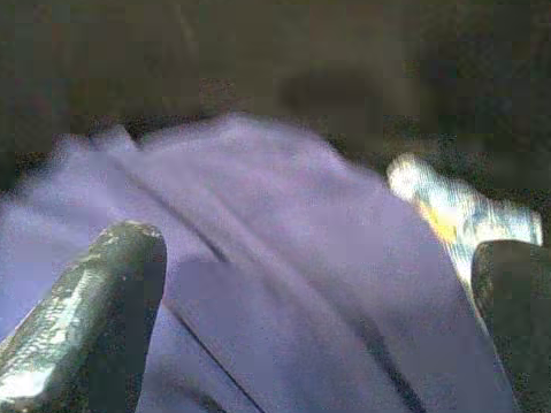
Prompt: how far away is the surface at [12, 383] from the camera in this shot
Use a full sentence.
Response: The distance between the lens and the surface at [12, 383] is 5.6 centimetres.

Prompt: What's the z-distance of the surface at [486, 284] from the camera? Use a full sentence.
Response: The camera sees the surface at [486, 284] at a depth of 9.8 centimetres.

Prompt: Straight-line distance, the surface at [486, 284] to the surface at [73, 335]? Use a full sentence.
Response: As the crow flies, the surface at [486, 284] to the surface at [73, 335] is 7.9 centimetres.

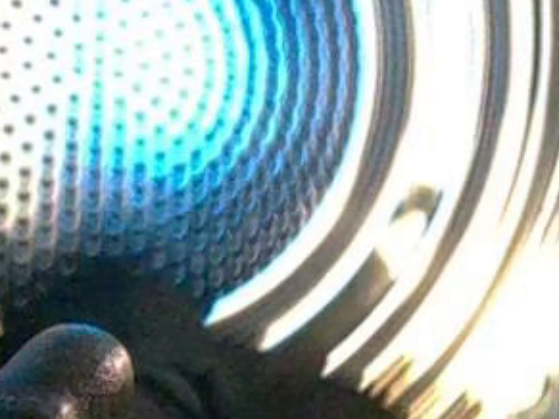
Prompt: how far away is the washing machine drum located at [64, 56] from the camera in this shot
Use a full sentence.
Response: The distance between the lens and the washing machine drum located at [64, 56] is 48.9 centimetres.

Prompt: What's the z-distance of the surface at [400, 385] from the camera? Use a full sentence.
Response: The camera sees the surface at [400, 385] at a depth of 49.7 centimetres.

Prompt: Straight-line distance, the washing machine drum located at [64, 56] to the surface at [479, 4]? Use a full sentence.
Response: As the crow flies, the washing machine drum located at [64, 56] to the surface at [479, 4] is 25.6 centimetres.

